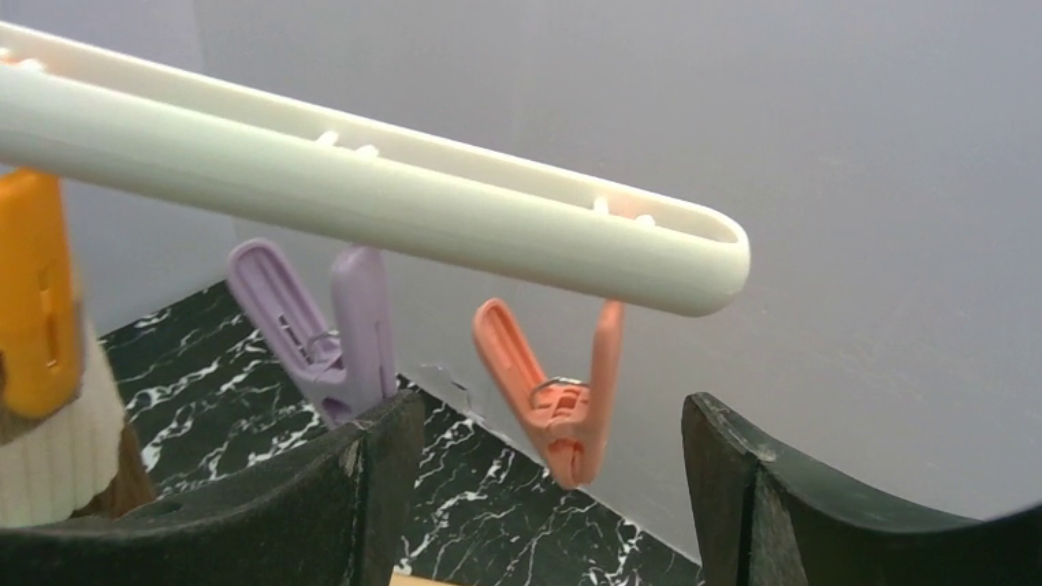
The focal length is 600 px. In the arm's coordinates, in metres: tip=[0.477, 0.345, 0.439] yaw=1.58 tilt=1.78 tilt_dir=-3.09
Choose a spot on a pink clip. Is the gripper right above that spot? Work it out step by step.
Pink clip: pixel (561, 396)
Spot straight below the gripper: (549, 403)
Gap right in the picture ≈ 0.002 m
Gap up in the picture ≈ -0.001 m
Picture right, in the arm's axes = (cos(yaw), sin(yaw)) = (cos(1.58), sin(1.58)) = (-0.009, 1.000)
Picture up, in the arm's axes = (-sin(yaw), cos(yaw)) = (-1.000, -0.009)
Move = gap right × picture right + gap up × picture up = 0.002 × (-0.009, 1.000) + (-0.001) × (-1.000, -0.009) = (0.001, 0.002) m
New position = tip + move = (0.477, 0.345) + (0.001, 0.002) = (0.478, 0.347) m
Distance to move = √(0.001² + 0.002²) = 0.002 m
Lined up (within 0.02 m)? 0.002 < 0.02, so yes
